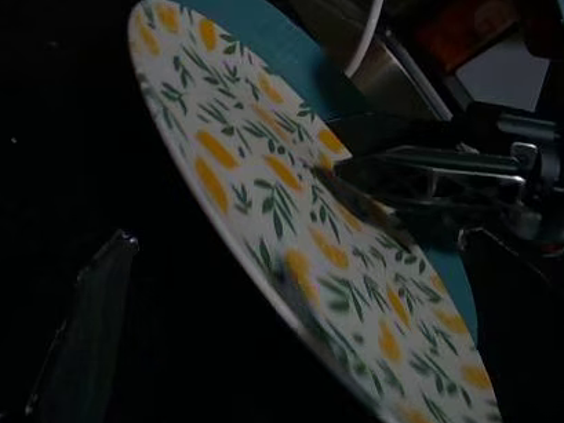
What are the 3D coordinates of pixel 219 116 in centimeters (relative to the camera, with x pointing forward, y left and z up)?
(20.5, 2.3, 3.6)

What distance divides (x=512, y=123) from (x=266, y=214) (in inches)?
5.14

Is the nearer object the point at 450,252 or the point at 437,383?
the point at 437,383

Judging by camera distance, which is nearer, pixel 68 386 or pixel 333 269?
pixel 68 386

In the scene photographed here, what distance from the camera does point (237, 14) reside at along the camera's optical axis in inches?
10.51

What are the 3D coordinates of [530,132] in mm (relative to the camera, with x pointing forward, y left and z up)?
(247, -109, 35)

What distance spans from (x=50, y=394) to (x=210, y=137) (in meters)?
0.126

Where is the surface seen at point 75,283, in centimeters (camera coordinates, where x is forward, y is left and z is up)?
(8.5, 3.2, -1.1)

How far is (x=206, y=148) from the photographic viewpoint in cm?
17.6

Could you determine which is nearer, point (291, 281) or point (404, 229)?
point (291, 281)

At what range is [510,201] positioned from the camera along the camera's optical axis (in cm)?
23.6

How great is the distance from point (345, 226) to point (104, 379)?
160mm

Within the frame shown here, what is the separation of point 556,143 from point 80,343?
0.228m

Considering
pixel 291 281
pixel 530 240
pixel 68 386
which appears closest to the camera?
pixel 68 386

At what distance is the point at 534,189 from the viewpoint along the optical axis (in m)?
0.238

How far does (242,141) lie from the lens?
209 millimetres

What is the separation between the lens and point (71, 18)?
0.197 meters

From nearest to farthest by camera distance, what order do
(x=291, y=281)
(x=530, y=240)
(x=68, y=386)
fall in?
(x=68, y=386) < (x=291, y=281) < (x=530, y=240)

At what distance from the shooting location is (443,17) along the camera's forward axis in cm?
86.2

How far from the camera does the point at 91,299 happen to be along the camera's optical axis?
0.084 meters

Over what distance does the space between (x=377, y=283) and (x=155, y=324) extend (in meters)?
0.099

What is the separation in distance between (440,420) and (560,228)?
0.119 metres

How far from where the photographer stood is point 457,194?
24.0 cm
